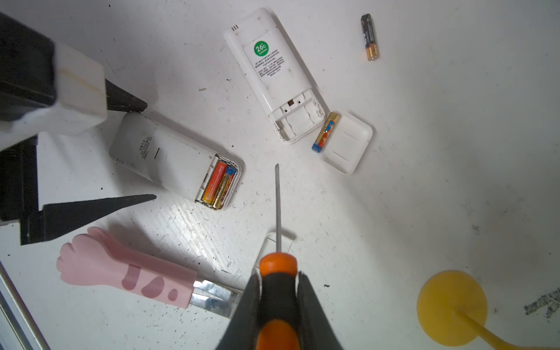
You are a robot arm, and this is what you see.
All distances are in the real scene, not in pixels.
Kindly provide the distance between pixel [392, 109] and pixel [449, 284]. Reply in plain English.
Just about 7.3 inches.
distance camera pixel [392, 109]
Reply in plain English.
Roughly 8.4 inches from the viewpoint.
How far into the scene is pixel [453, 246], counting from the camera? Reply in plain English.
Pixel [453, 246] sits about 8.4 inches away.
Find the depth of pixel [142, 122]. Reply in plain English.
That's 8.0 inches.
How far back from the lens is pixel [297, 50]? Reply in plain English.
Somewhere near 8.5 inches.
